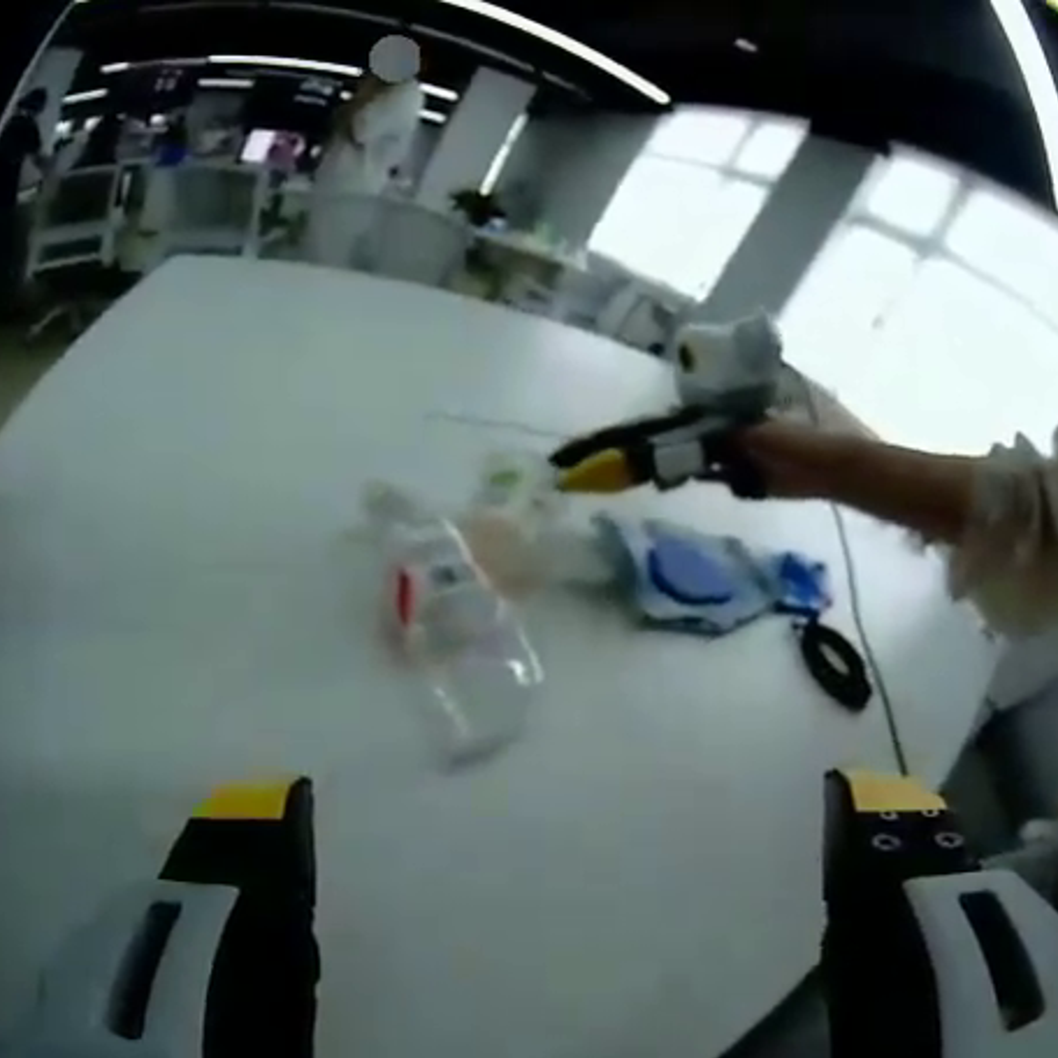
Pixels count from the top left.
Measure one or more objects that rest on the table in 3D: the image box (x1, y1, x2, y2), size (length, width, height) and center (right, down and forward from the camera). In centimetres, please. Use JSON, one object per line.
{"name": "clear plastic bottle", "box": [364, 485, 543, 763], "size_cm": [16.1, 7.0, 5.6], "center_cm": [-5.8, 4.1, 26.4]}

